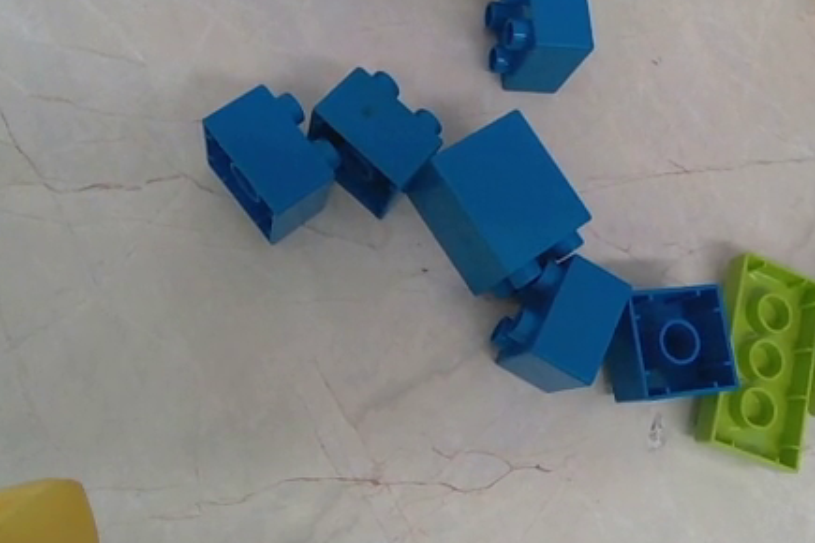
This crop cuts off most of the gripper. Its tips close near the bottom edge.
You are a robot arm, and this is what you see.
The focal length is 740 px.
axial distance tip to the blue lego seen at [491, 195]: 11.8 centimeters.
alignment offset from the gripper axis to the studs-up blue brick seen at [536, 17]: Right 2.5 centimeters, up 3.6 centimeters.
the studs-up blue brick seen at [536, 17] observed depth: 22.1 centimeters.
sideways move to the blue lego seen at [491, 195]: Right 1.0 centimeters.
